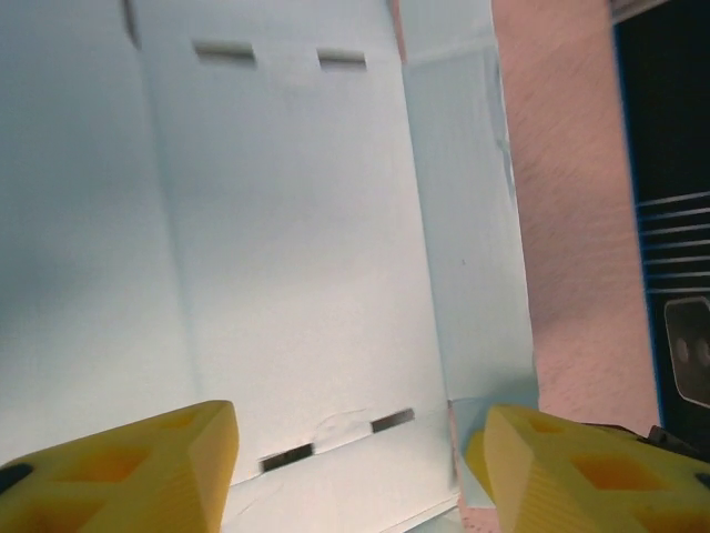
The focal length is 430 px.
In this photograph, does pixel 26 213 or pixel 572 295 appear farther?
pixel 572 295

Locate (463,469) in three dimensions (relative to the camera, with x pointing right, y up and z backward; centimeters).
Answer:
(4.8, -9.0, -19.0)

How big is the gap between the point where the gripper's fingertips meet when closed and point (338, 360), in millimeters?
94

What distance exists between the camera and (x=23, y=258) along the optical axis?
11.7 cm

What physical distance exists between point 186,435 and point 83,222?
0.086 m

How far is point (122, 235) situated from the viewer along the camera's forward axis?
0.134 metres

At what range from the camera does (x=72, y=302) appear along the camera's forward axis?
0.406 ft

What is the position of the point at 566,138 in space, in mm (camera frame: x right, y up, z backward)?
(187, 113, -380)

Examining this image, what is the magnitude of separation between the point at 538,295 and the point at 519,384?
0.150m

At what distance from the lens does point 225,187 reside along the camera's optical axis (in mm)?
159

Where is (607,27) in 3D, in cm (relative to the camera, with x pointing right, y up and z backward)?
(28.9, 27.3, -48.9)

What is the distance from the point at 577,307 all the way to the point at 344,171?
268 millimetres

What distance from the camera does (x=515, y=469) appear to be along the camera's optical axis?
3.03 inches

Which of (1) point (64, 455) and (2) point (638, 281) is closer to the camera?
(1) point (64, 455)

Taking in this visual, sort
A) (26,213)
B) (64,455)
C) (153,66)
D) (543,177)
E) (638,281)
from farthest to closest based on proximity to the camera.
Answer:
(638,281)
(543,177)
(153,66)
(26,213)
(64,455)

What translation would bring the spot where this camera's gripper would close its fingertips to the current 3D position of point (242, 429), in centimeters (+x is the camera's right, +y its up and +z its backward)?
(-4.2, -2.5, -6.2)

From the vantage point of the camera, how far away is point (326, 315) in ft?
0.606

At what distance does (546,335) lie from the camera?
32.3 cm

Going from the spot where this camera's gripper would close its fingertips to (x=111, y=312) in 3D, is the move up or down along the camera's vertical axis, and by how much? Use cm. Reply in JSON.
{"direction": "up", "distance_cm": 2.0}

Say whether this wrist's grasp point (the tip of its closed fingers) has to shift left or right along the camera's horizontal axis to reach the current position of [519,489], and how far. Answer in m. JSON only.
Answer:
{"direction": "right", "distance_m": 0.028}

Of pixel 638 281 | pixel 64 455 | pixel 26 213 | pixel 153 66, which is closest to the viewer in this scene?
pixel 64 455

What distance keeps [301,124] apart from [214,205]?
0.055 m

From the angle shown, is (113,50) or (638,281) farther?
(638,281)

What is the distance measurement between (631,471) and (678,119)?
0.590 metres

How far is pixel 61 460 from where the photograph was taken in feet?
0.215

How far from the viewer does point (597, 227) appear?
41.3 centimetres

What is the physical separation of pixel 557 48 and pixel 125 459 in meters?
0.444
